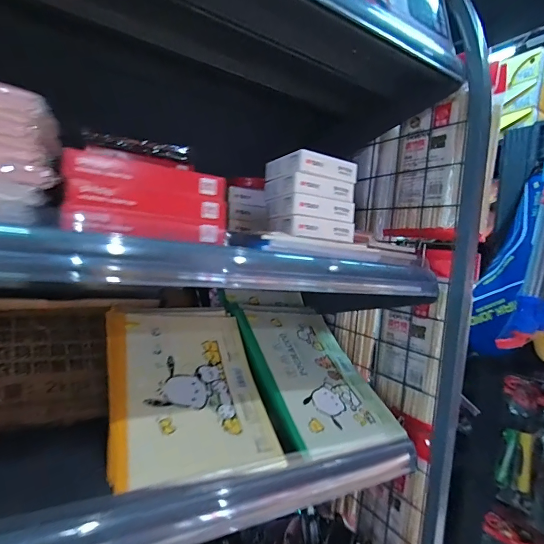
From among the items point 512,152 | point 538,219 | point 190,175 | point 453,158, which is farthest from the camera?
point 512,152

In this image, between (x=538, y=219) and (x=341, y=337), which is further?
(x=538, y=219)

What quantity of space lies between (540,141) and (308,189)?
61.42 inches

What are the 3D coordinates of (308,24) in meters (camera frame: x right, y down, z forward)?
(0.047, -0.324, 0.493)

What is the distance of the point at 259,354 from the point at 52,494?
0.306 m

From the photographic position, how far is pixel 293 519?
0.644 meters

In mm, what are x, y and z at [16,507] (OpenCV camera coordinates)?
(-292, 269, 431)

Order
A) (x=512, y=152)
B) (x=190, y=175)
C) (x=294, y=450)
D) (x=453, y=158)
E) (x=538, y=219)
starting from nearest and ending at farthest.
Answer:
1. (x=190, y=175)
2. (x=294, y=450)
3. (x=453, y=158)
4. (x=538, y=219)
5. (x=512, y=152)

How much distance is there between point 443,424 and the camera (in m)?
0.528

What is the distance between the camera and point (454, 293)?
52.0 centimetres

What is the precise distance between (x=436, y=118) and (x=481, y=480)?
1.792 meters

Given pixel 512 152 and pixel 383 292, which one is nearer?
pixel 383 292

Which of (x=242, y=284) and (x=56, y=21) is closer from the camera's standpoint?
(x=242, y=284)

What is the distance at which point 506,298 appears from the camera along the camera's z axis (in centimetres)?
146.5

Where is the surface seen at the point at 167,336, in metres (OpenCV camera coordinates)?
(-0.153, 0.094, 0.549)

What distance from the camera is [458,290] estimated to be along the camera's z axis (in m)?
0.516

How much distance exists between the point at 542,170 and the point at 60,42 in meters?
1.593

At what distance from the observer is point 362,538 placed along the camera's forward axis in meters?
0.606

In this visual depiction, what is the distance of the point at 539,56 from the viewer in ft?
5.165

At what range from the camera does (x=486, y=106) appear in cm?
48.8

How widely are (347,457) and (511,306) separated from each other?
50.33 inches

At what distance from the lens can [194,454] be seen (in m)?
0.408

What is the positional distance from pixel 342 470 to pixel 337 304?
319 millimetres
